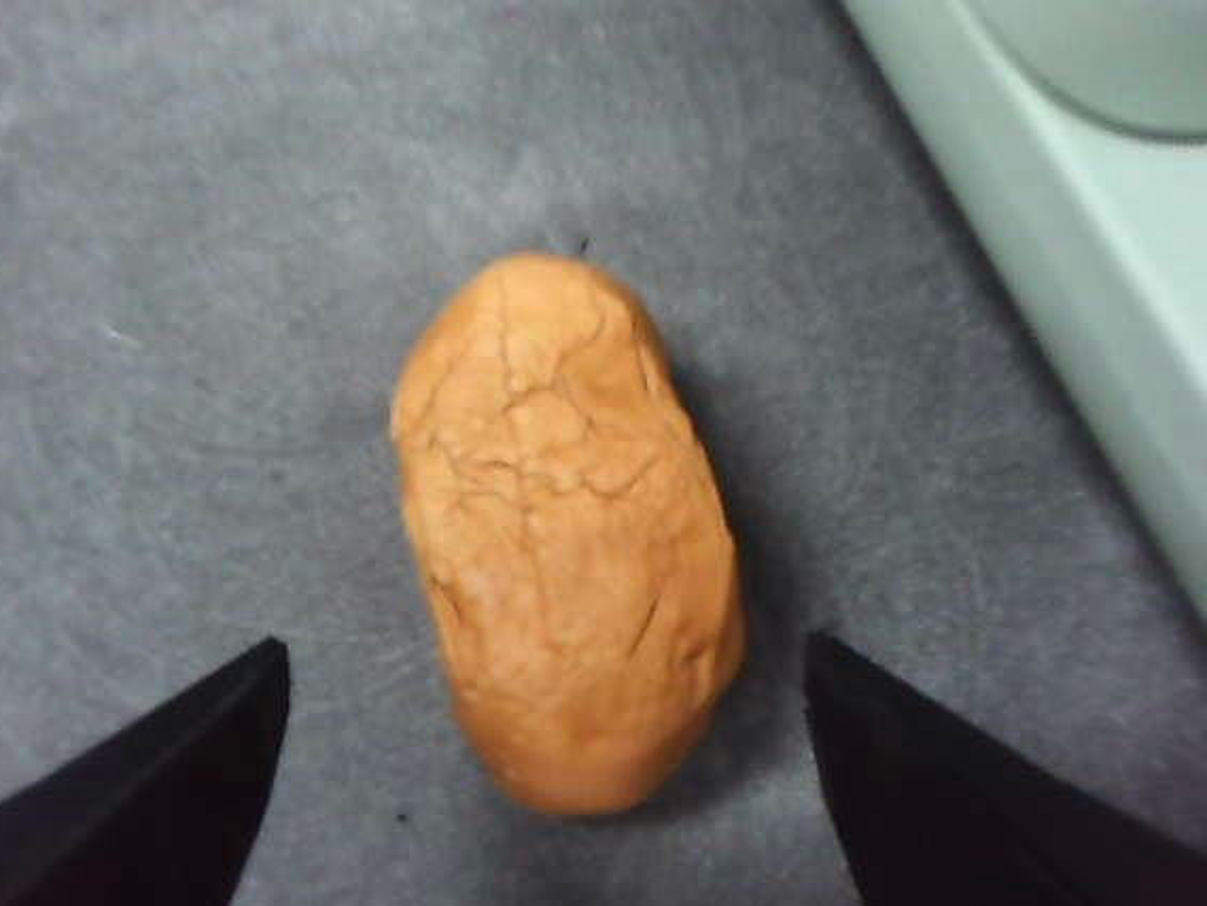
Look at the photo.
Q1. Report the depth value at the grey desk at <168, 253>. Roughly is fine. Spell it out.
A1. twenty-one centimetres

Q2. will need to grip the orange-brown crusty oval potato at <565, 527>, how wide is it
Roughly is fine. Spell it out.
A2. five centimetres

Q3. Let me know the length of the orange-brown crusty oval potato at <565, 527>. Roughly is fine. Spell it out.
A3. nine centimetres

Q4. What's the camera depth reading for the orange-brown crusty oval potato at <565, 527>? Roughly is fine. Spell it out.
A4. fourteen centimetres

